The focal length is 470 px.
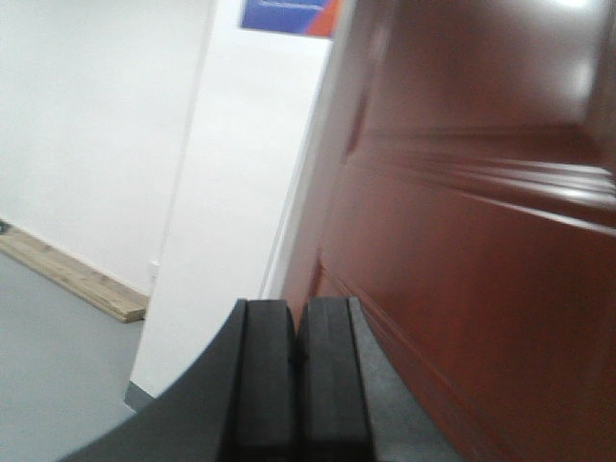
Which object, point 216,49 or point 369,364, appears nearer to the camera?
point 369,364

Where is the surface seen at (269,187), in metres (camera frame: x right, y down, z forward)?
(-0.075, -0.066, 1.375)

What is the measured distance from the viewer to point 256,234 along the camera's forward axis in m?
1.416

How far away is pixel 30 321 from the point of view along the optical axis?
216.0 centimetres

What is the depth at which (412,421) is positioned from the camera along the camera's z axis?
0.239ft

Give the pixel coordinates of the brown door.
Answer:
(482, 241)

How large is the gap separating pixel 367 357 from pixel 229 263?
139.0 centimetres

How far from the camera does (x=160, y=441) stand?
0.212 ft

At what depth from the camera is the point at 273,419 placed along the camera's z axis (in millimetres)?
75

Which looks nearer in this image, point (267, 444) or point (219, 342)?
point (267, 444)

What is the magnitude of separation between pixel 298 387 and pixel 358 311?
0.024 metres

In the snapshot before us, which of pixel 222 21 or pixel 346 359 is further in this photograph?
pixel 222 21

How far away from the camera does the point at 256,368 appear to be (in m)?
0.086

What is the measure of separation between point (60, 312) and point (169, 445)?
256.8 centimetres

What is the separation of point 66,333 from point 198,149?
1.221 metres

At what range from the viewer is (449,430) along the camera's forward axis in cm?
33.3

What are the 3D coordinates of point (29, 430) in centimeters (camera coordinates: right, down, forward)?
(-83.2, 69.0, 150.3)

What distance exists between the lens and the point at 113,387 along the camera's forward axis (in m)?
1.845
